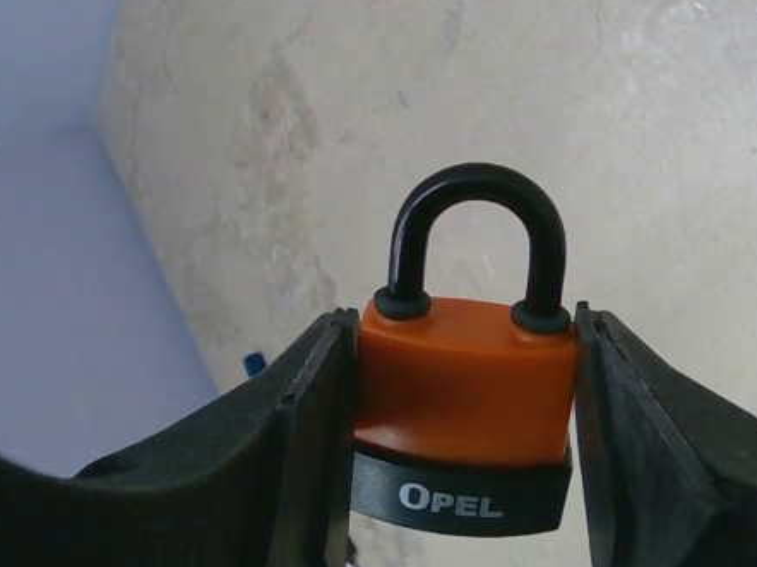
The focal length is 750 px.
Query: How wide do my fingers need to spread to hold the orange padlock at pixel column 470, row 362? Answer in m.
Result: 0.039
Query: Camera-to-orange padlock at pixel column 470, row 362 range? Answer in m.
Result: 0.131
